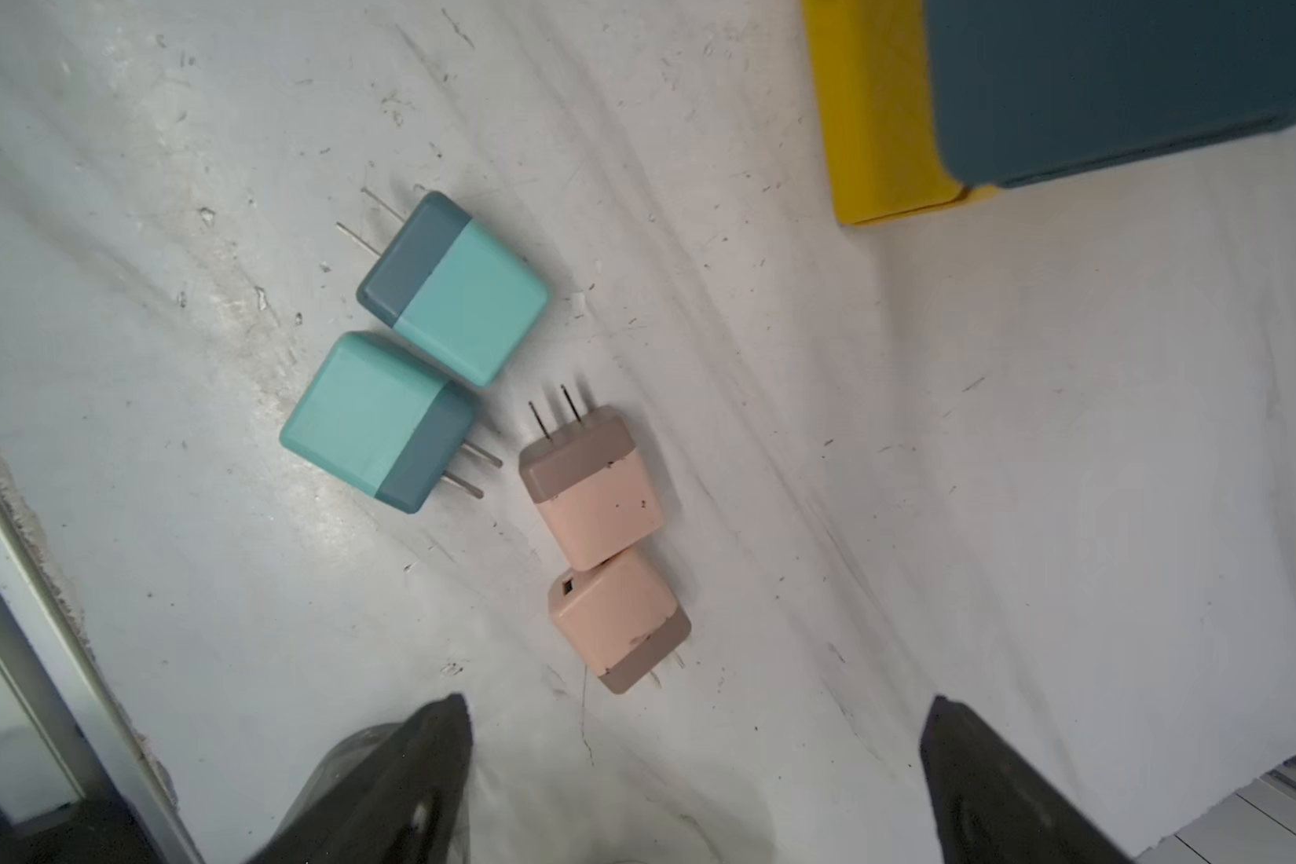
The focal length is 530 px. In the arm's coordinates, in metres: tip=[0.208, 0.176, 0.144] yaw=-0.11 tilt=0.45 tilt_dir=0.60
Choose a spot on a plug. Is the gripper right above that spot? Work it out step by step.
Plug: pixel (583, 471)
Going straight down, the gripper lands at: (600, 524)
Offset right in the image ≈ -0.006 m
Offset up in the image ≈ 0.019 m
Image right, in the arm's axes = (cos(yaw), sin(yaw)) = (cos(-0.11), sin(-0.11)) = (0.994, -0.110)
Image up, in the arm's axes = (-sin(yaw), cos(yaw)) = (0.110, 0.994)
Move = offset right × image right + offset up × image up = -0.006 × (0.994, -0.110) + 0.019 × (0.110, 0.994) = (-0.004, 0.020) m
Target = tip + move = (0.208, 0.176) + (-0.004, 0.020) = (0.204, 0.196) m
Length of the move = √((-0.004)² + 0.020²) = 0.02040 m
Lined up (within 0.02 m)? 0.02040 ≥ 0.02, so no
